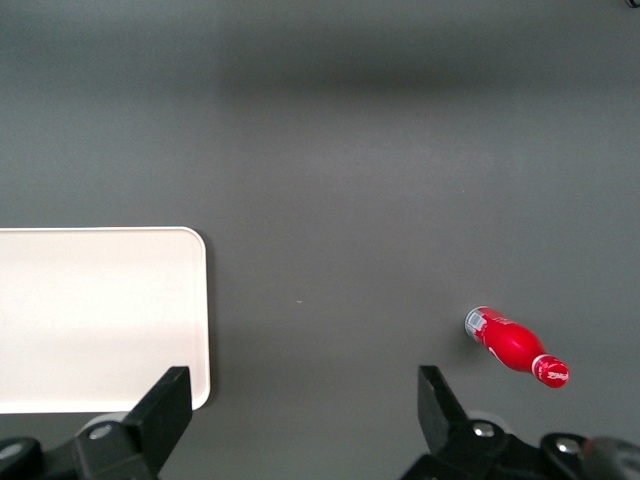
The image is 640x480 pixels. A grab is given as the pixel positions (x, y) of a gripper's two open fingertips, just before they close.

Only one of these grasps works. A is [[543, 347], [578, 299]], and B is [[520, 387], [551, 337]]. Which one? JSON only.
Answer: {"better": "B", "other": "finger_hits_object"}

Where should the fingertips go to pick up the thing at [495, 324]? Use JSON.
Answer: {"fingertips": [[523, 381], [549, 343]]}

